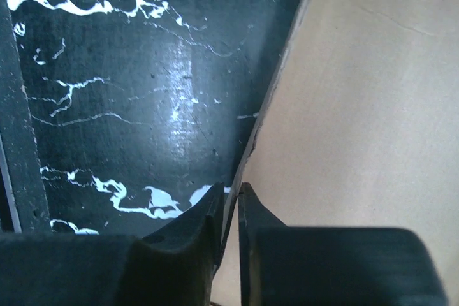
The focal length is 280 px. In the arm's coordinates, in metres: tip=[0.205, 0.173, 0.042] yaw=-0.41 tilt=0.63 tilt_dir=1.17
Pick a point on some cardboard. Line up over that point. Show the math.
Cardboard: at (382, 143)
Spot straight below the gripper: (232, 172)
Offset right in the image ≈ 0.093 m
Offset up in the image ≈ 0.020 m
Image right, in the arm's axes = (cos(yaw), sin(yaw)) = (cos(-0.41), sin(-0.41)) = (0.917, -0.399)
Image up, in the arm's axes = (-sin(yaw), cos(yaw)) = (0.399, 0.917)
Move = offset right * image right + offset up * image up = 0.093 * (0.917, -0.399) + 0.020 * (0.399, 0.917) = (0.093, -0.019) m
Goal = tip + move = (0.205, 0.173) + (0.093, -0.019) = (0.298, 0.154) m
Length of the move = sqrt(0.093^2 + (-0.019)^2) = 0.095 m
Lined up before the move (within 0.02 m)? 0.095 >= 0.02, so no
